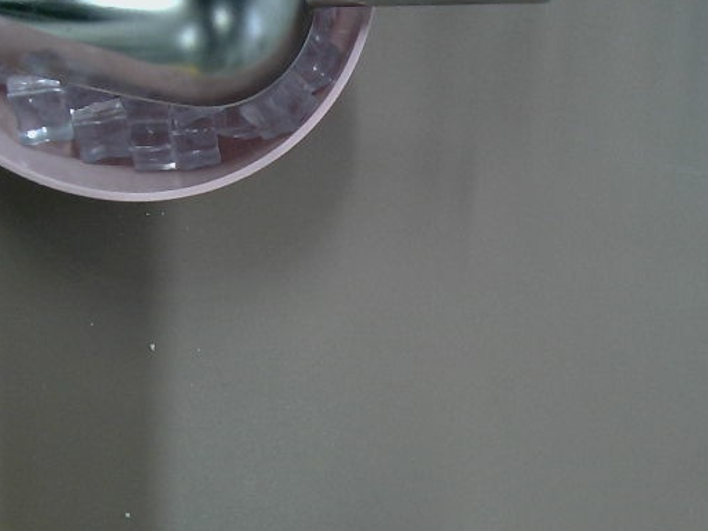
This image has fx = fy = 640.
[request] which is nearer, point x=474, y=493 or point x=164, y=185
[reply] Point x=164, y=185
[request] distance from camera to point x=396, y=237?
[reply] 0.367 m
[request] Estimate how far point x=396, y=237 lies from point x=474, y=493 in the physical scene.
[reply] 0.162 m
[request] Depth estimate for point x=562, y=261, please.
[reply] 0.377 m
